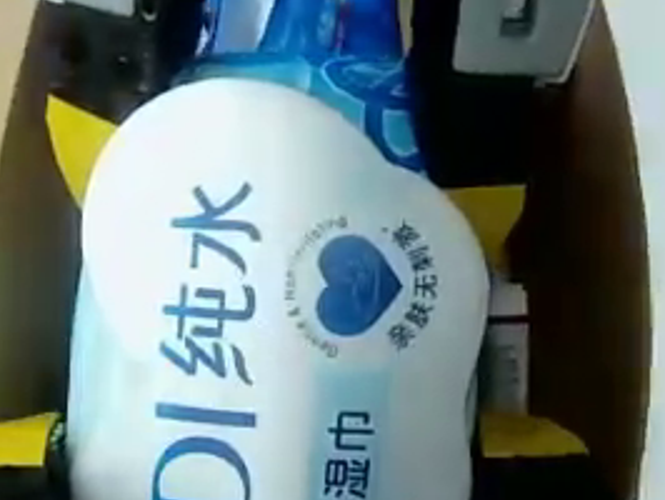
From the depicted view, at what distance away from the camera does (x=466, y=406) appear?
90mm

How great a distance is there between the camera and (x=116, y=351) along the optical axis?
9.0cm

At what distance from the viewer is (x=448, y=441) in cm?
8.8

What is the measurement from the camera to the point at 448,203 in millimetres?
97

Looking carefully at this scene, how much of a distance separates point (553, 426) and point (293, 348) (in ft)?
0.186

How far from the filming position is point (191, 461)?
0.278 ft

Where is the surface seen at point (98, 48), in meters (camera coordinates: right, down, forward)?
(-0.044, -0.038, 0.088)

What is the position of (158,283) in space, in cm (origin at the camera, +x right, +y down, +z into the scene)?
(-3.1, 0.6, 9.1)

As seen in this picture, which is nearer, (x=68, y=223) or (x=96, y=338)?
(x=96, y=338)

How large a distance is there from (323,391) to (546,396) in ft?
0.319

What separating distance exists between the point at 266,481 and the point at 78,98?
0.267 feet

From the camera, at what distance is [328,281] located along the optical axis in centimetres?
9.1

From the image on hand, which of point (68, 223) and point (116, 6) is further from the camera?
point (68, 223)

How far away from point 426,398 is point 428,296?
1.8 cm

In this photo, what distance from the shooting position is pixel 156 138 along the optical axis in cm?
9.5

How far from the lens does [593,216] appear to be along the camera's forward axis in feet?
0.436

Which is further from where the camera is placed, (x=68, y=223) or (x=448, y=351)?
(x=68, y=223)

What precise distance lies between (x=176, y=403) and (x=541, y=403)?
117 mm

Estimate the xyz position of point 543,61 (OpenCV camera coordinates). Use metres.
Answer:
(0.037, -0.030, 0.081)

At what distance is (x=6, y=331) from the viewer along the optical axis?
0.112 metres

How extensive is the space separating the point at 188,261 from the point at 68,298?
68 mm
